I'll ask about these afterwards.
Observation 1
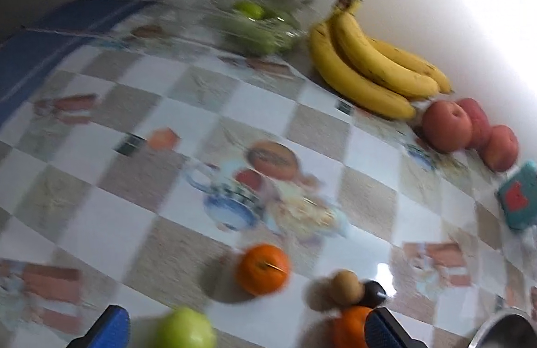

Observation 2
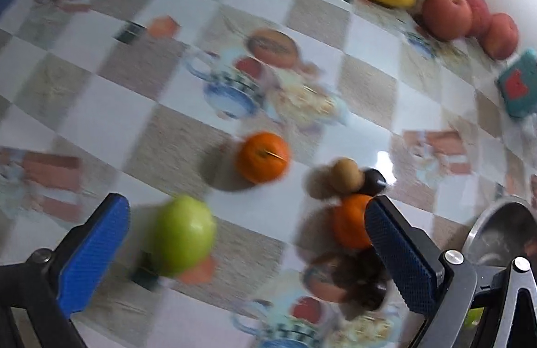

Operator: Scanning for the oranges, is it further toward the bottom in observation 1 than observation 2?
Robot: yes
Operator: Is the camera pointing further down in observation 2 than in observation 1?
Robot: yes
